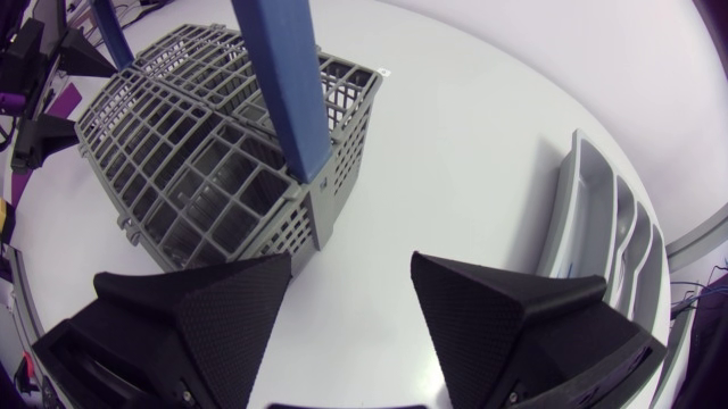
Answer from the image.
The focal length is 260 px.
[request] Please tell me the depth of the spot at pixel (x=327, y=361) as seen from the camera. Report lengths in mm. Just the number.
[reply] 170
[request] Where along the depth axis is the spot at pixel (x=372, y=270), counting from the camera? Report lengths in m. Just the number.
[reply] 0.207
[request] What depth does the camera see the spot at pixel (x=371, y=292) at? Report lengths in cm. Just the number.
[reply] 19.9
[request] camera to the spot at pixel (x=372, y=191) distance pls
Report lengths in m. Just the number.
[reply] 0.242
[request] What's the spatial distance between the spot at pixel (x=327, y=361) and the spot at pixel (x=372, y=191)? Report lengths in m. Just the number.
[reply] 0.156
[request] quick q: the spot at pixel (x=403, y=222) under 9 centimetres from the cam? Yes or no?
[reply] no
